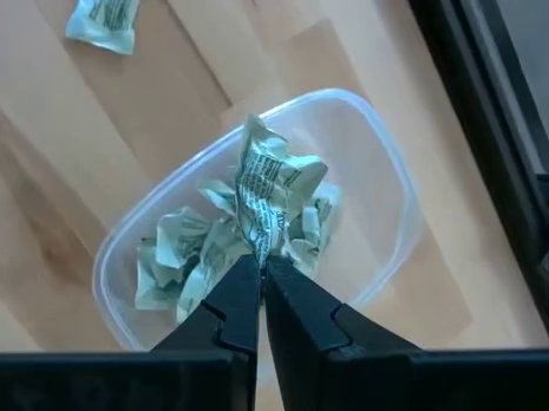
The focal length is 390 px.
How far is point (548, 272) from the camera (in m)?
0.245
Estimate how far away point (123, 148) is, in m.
0.185
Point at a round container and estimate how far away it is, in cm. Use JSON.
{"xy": [327, 123], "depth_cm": 21.5}
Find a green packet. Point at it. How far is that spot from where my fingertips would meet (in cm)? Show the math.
Where the fingertips would meet: at (269, 276), depth: about 10.9 cm
Green packet: at (99, 24), depth: about 17.3 cm
Ahead = object depth - fingertip depth = 17.3 - 10.9 = 6.4 cm
Right of the fingertips: about -7.0 cm
Down from the fingertips: about -10.3 cm
Distance = sqrt(ahead^2 + right^2 + down^2) = sqrt(6.4^2 + (-7.0)^2 + (-10.3)^2) = 14.0 cm
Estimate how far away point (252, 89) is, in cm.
20.1
